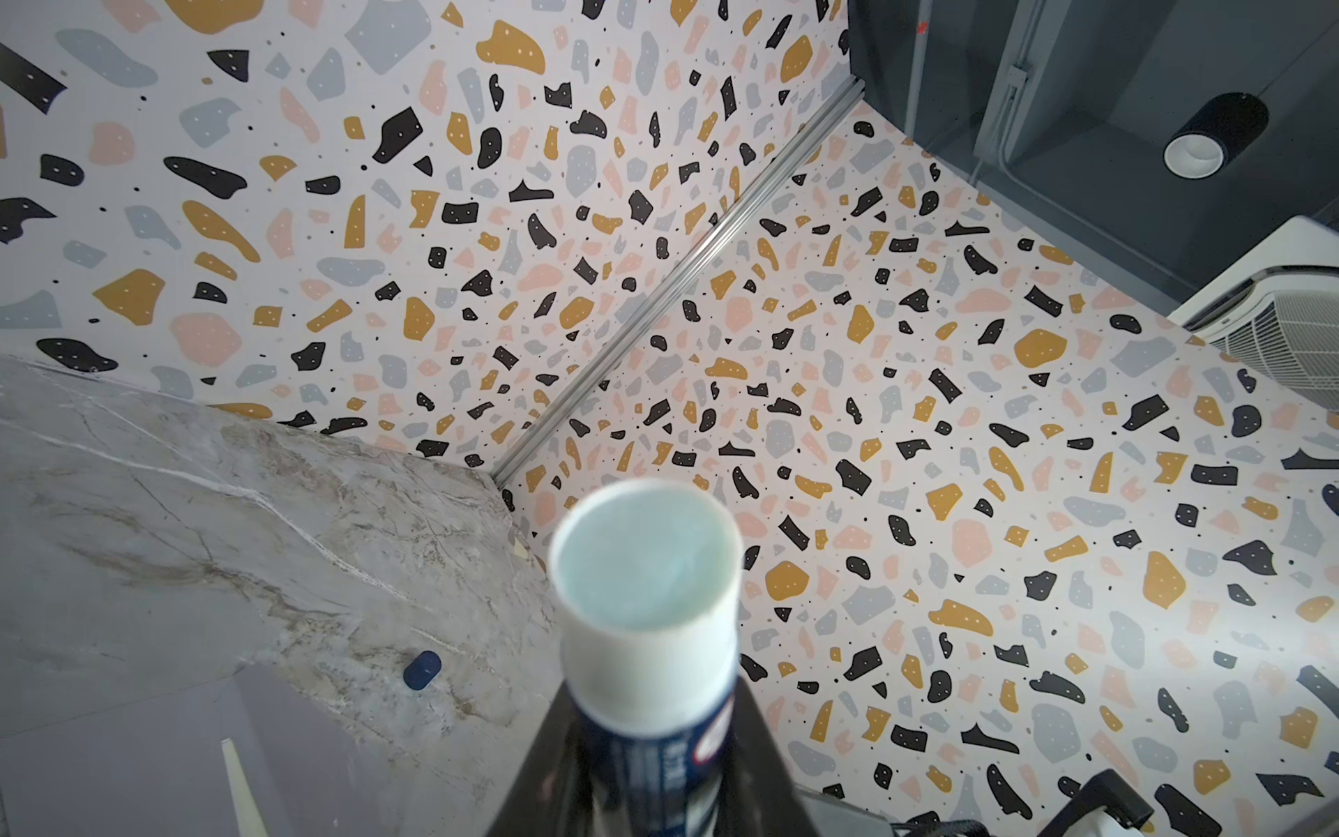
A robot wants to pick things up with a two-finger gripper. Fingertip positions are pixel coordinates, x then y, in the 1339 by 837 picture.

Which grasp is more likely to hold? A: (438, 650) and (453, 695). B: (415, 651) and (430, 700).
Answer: B

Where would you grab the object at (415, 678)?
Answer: [[402, 658], [434, 693]]

